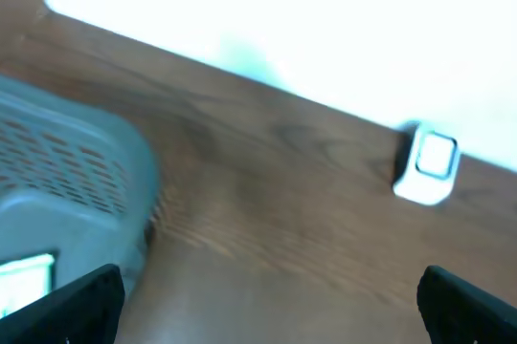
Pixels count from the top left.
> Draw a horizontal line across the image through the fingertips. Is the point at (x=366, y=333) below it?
yes
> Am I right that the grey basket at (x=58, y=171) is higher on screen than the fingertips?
yes
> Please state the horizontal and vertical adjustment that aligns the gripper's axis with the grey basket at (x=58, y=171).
24.0cm left / 8.2cm down
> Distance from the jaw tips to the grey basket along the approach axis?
24.6cm
